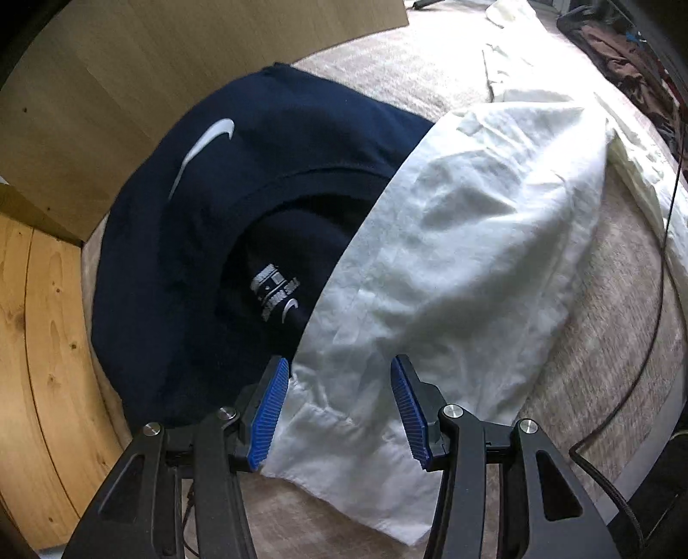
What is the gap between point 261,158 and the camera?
192 millimetres

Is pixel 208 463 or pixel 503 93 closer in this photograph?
pixel 208 463

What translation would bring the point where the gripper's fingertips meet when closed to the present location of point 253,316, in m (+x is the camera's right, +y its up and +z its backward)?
(-0.061, 0.015, -0.047)

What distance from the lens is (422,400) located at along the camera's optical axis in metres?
0.082

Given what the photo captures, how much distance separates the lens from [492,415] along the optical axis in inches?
5.35

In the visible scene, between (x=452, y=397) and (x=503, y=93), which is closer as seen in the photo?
(x=452, y=397)

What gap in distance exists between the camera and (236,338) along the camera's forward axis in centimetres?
17.6

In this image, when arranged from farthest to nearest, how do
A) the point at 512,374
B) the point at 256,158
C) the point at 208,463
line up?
the point at 256,158
the point at 512,374
the point at 208,463

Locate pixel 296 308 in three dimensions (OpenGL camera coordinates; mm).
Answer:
(-29, -13, -172)

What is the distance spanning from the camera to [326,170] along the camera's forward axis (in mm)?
185

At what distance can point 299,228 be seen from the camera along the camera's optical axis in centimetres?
17.6

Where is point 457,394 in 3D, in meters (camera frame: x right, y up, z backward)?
(0.072, -0.066, -0.144)

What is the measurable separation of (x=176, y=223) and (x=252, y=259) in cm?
9.0

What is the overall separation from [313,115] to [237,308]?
0.565 feet

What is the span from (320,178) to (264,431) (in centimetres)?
16.6

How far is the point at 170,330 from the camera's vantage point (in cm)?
18.0

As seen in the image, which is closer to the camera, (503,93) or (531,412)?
(531,412)

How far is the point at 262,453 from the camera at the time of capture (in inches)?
2.86

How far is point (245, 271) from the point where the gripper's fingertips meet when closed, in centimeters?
9.6

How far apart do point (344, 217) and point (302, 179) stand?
0.141ft

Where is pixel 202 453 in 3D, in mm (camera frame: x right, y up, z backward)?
(-37, -44, -54)

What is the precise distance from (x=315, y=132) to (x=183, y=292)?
169 millimetres

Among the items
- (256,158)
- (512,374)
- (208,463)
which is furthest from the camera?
(256,158)

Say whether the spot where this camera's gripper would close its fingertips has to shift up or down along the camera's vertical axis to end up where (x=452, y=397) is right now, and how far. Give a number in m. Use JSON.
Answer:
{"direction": "down", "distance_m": 0.032}

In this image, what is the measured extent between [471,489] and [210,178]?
243 mm

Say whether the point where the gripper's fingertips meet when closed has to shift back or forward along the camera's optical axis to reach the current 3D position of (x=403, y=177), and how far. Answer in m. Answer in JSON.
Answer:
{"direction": "forward", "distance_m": 0.045}

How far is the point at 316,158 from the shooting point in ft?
0.612
